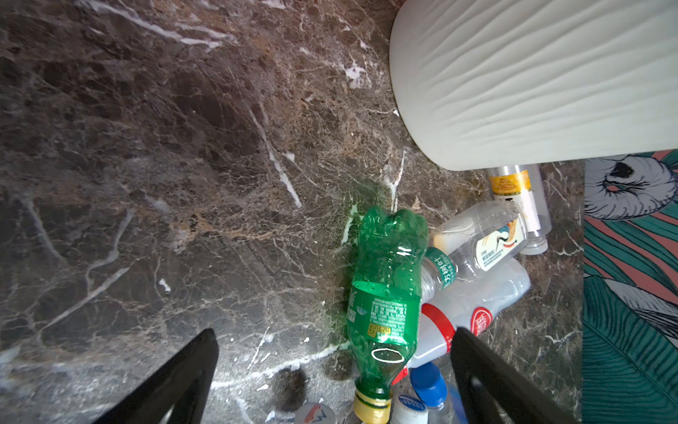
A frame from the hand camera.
If a laser pointer's dot moved from the green bottle at (385, 299) to the yellow label at (507, 184) on a screen displaying this picture, would it travel left or right? Answer in JSON.

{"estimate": "right"}

If this photo were printed on clear film and viewed from the back, would the yellow label at (507, 184) be on the left or right of the green bottle at (385, 299)? Answer in JSON.

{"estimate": "left"}

Stretching a string straight from the camera to each, which of the yellow label at (507, 184) or the green bottle at (385, 299) needs more string? Answer in JSON.

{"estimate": "the yellow label"}

